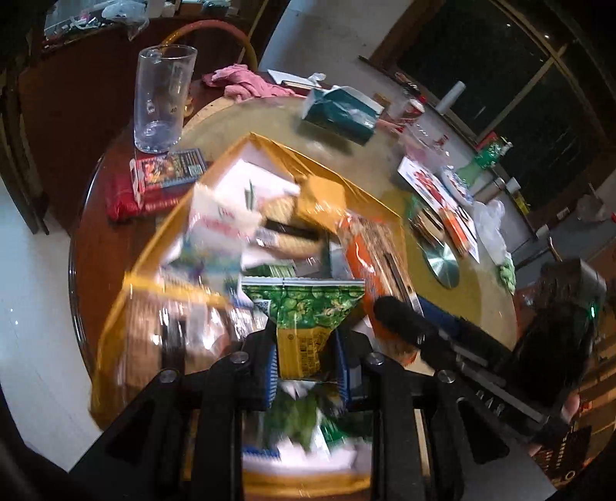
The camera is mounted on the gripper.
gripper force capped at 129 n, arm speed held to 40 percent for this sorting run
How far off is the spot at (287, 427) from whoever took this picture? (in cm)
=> 12.7
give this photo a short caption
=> robot gripper lifting a packet over a cluttered tray
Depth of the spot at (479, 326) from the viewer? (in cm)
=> 40.8
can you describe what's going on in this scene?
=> a black gripper is holding a small packet above a yellow-edged tray full of packaged items. the tray sits on a cluttered round table with other household things around it. another black robotic gripper or arm reaches in from the right, and there's a dark window in the background.
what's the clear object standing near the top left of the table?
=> a tall drinking glass
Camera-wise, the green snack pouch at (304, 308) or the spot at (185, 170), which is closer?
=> green snack pouch at (304, 308)
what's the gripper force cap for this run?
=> 129 n
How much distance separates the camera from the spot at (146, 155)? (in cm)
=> 26.3
